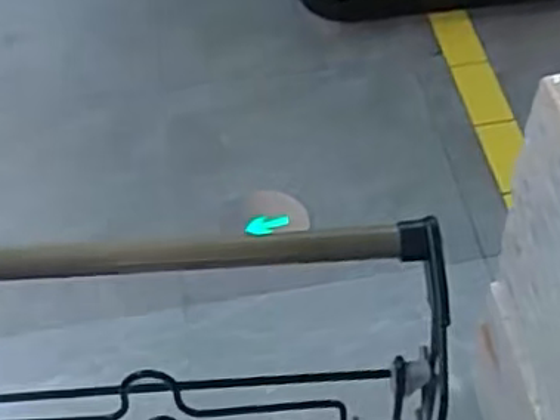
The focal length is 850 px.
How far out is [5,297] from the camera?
1597 mm

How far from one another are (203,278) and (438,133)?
726 mm

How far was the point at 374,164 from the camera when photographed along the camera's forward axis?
6.658ft

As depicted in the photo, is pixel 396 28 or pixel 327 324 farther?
pixel 396 28

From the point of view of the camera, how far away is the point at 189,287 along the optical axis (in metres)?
1.61

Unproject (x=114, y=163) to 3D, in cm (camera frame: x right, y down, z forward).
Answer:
(-39.2, -11.1, 204.6)

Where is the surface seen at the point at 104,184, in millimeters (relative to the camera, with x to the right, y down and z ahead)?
(-416, -61, 2044)

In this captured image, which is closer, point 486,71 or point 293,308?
point 293,308

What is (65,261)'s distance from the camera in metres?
0.64

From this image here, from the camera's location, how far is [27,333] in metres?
1.62

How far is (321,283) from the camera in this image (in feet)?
5.31

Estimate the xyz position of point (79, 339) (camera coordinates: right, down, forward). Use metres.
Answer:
(-0.377, 0.243, 1.623)

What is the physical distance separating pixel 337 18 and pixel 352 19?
0.04 meters

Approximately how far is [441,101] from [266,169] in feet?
1.48

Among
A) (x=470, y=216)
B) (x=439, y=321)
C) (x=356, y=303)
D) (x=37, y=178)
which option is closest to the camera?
(x=439, y=321)

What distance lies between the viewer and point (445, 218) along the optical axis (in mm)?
1894

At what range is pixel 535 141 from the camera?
19.36 inches

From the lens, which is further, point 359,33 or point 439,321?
point 359,33

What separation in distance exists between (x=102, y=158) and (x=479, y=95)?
90.9 centimetres

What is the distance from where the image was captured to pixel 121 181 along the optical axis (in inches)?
80.39

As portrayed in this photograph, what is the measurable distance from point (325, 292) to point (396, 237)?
0.98 m

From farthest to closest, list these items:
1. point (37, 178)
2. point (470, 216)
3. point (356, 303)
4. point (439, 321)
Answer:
1. point (37, 178)
2. point (470, 216)
3. point (356, 303)
4. point (439, 321)

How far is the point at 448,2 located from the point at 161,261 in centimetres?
173.2
